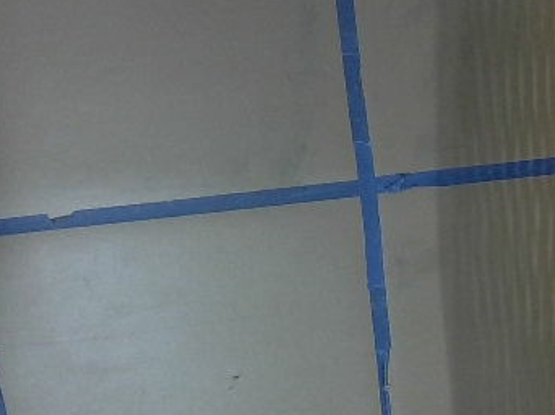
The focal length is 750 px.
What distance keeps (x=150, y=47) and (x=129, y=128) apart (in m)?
0.048

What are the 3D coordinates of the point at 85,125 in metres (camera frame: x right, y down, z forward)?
(-0.110, -0.047, 0.455)

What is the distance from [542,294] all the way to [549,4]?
0.551ft

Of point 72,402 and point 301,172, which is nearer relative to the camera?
point 301,172

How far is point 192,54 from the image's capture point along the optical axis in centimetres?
44.1

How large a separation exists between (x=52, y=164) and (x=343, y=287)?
18.4 cm

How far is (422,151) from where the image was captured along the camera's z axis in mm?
433

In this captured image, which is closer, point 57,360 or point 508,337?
point 508,337

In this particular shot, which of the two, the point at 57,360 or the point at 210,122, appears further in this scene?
the point at 57,360

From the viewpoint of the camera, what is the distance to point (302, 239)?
17.71 inches

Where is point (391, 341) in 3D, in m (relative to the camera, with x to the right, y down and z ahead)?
(0.070, 0.082, 0.453)

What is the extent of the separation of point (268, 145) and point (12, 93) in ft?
0.488

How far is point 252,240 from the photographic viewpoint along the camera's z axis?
0.454 m

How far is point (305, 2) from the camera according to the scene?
42.8cm

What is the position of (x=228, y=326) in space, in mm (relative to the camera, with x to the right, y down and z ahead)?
(-30, 73, 464)

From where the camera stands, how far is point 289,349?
46.2 cm

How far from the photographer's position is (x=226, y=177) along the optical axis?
44.9 centimetres

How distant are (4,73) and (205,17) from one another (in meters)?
0.120

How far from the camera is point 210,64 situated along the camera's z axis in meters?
0.440

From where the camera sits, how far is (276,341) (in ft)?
1.514

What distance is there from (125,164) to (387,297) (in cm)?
17.2
